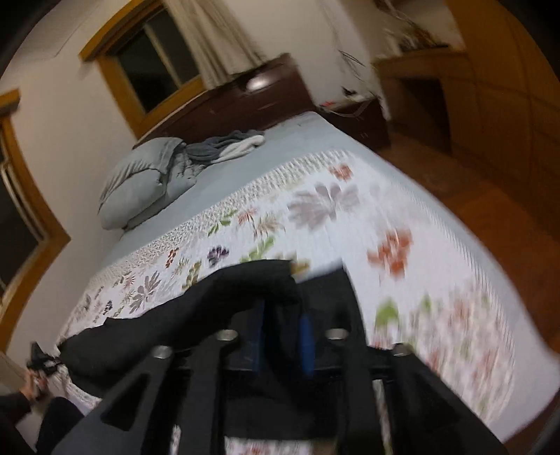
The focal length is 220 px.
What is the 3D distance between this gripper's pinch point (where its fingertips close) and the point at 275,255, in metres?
0.271

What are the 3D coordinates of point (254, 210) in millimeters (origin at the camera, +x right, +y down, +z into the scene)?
(-70, -78, 604)

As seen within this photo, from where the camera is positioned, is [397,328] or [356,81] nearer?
[397,328]

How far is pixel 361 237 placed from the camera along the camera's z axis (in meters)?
0.336

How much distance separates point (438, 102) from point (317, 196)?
5.425ft

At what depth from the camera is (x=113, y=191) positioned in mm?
1173

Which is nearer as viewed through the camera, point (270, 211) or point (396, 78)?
point (270, 211)

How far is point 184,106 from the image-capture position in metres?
1.607

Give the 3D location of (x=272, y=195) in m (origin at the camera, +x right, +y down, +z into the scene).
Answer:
(-0.019, -0.123, 0.618)

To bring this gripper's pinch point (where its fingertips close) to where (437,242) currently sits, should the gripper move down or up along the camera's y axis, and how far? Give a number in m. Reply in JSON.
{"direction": "up", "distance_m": 0.030}

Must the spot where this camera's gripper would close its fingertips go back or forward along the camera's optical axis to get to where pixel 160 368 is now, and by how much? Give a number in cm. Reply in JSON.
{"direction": "back", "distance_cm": 7.6}

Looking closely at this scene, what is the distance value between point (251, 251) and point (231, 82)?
1.802m

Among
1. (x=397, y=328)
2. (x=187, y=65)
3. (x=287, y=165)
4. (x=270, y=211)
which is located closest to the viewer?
(x=397, y=328)

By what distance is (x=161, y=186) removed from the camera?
3.831ft

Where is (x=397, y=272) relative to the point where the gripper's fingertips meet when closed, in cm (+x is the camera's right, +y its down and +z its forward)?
(15.9, 1.0, 12.9)

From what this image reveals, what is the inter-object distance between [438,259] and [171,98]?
2363 millimetres

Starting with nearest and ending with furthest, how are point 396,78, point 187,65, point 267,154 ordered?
1. point 267,154
2. point 396,78
3. point 187,65

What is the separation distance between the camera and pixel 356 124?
148.8 centimetres

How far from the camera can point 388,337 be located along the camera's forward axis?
0.203m

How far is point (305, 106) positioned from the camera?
5.187ft

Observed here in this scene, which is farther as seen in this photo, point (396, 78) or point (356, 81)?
point (356, 81)

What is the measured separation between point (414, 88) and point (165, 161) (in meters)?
2.019

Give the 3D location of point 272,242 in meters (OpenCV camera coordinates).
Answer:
(-0.013, 0.008, 0.440)

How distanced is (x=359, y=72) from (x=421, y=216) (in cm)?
200.3

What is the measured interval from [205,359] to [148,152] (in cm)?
149.3

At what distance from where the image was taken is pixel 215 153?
1.397 m

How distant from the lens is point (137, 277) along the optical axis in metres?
0.728
